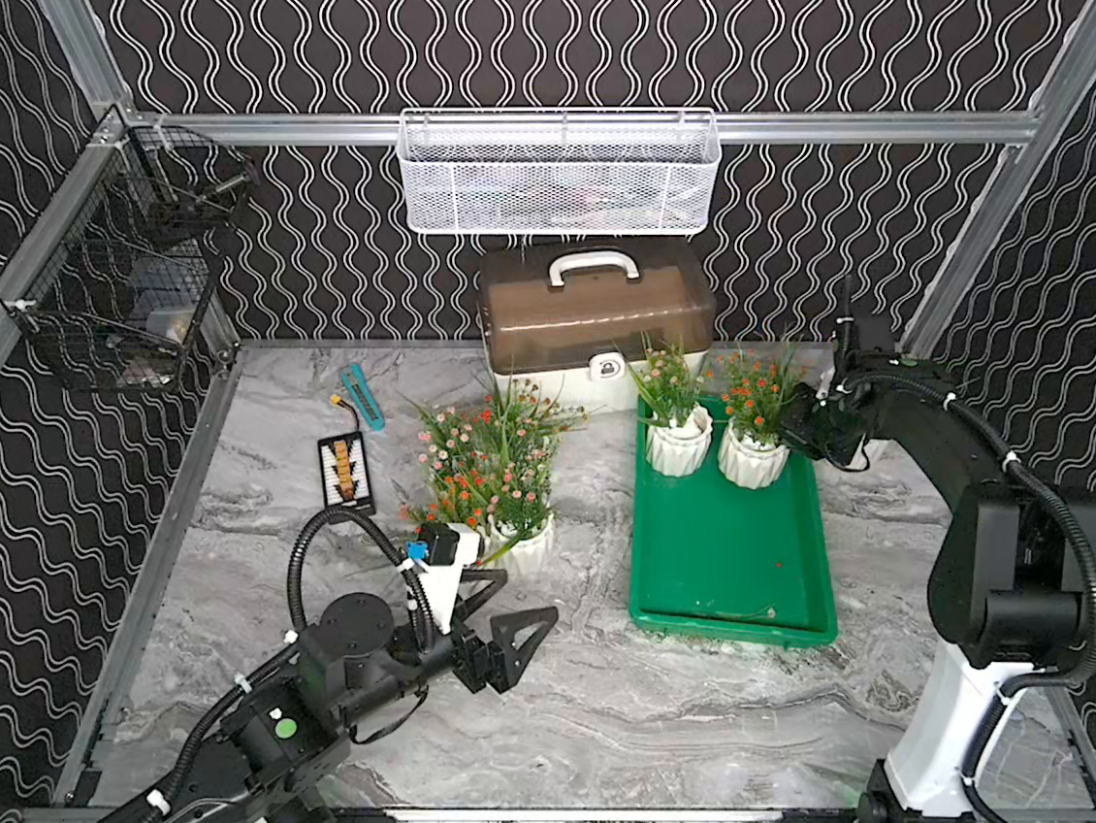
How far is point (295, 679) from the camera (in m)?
0.61
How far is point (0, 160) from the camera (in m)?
0.75
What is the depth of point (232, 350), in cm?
123.8
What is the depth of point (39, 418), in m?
0.80
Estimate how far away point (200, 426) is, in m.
1.18
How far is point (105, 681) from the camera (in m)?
0.92
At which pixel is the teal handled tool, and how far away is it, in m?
(373, 411), 1.129 m
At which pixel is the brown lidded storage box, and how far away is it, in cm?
(573, 316), 96.8 cm
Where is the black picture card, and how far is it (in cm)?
(349, 492), 102.2 cm
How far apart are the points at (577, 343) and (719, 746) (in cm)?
56.4
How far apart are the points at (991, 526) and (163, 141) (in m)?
1.01
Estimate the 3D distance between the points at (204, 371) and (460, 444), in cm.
56.3
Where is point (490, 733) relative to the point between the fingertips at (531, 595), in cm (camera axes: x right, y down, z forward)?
-4.7, 18.8, 12.0
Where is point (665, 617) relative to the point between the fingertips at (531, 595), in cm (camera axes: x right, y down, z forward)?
16.1, 6.3, 14.9
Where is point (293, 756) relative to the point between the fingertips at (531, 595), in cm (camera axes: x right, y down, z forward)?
-18.1, 8.3, -16.4
